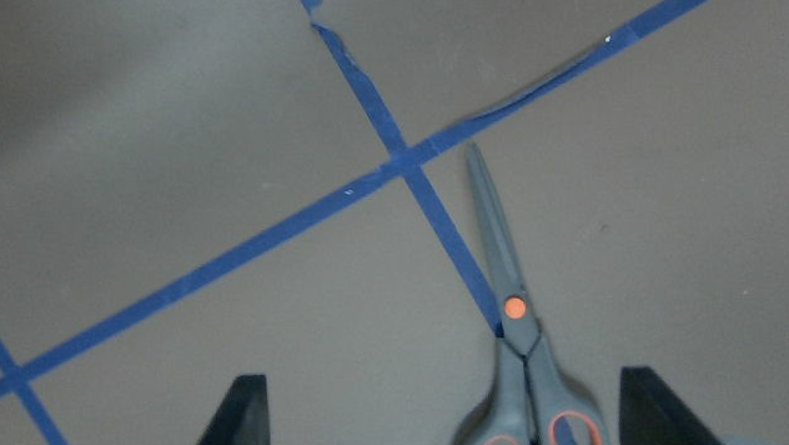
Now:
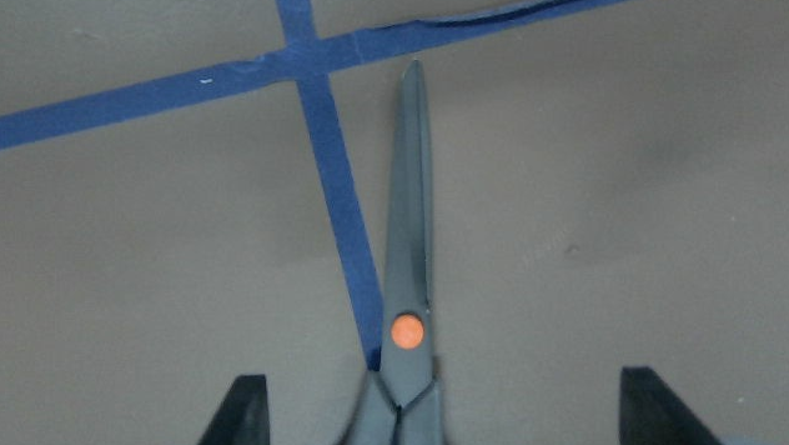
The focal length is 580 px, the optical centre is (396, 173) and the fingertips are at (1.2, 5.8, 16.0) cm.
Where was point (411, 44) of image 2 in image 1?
[466, 134]
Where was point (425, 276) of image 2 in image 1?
[516, 271]
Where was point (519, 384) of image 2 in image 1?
[595, 321]
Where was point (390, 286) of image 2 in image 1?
[495, 283]
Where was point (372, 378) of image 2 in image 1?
[501, 342]
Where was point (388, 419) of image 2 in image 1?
[519, 364]
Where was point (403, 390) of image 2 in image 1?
[523, 344]
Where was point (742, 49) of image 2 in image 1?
[675, 74]
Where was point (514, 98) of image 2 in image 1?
[539, 147]
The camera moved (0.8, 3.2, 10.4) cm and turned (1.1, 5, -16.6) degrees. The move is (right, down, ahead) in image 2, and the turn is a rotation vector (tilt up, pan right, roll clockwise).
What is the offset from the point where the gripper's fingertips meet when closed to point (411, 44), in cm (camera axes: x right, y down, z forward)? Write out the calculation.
In image 1: (466, 134)
Lens distortion: small
With the camera's turn undone = (466, 134) rotated by (-1.1, -5, 16.6) degrees = (422, 159)
Shift in y = 159 - 44 = 115 px
Pixels from centre = 159 - 173 = -14 px
Depth = (focal length · move down - pixels from centre · move ahead) / shift = (580 · 3.2 - (-14) · 10.4) / 115 = (1856 - (-145.6)) / 115 = 2001.6 / 115 = 17.4 cm
Right of the camera = (x - centre x) · depth / focal length = (411 - 396) · 17.4 / 580 = 0.5 cm
Down from the camera = (y - centre y) · depth / focal length = (44 - 173) · 17.4 / 580 = -3.9 cm
Offset = (right, down, depth) - fingertips = (0.5, -3.9, 17.4) - (1.2, 5.8, 16.0) = (-0.7, -9.7, 1.4) cm
Between the fingers? no
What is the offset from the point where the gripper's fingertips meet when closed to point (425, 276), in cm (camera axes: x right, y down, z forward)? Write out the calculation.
In image 1: (516, 271)
Lens distortion: small
With the camera's turn undone = (516, 271) rotated by (-1.1, -5, 16.6) degrees = (431, 304)
Shift in y = 304 - 276 = 28 px
Pixels from centre = 304 - 173 = 131 px
Depth = (focal length · move down - pixels from centre · move ahead) / shift = (580 · 3.2 - 131 · 10.4) / 28 = (1856 - 1362.4) / 28 = 493.6 / 28 = 17.6 cm
Right of the camera = (x - centre x) · depth / focal length = (425 - 396) · 17.6 / 580 = 0.9 cm
Down from the camera = (y - centre y) · depth / focal length = (276 - 173) · 17.6 / 580 = 3.1 cm
Offset = (right, down, depth) - fingertips = (0.9, 3.1, 17.6) - (1.2, 5.8, 16.0) = (-0.3, -2.7, 1.6) cm
Between the fingers? no
